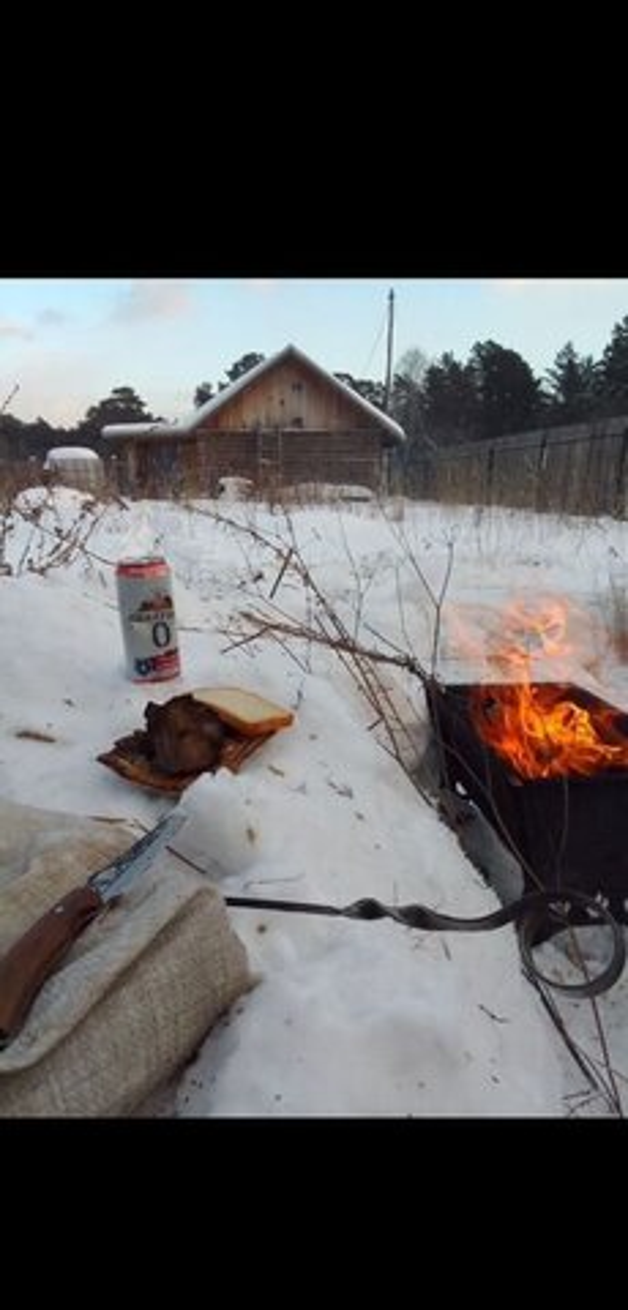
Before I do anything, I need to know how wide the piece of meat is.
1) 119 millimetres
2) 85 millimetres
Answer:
2
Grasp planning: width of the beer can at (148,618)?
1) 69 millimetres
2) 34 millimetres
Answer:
1
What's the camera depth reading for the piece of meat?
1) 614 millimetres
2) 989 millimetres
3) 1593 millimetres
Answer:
2
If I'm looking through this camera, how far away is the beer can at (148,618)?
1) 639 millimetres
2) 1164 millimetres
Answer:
2
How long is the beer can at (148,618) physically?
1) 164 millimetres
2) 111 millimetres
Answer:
1
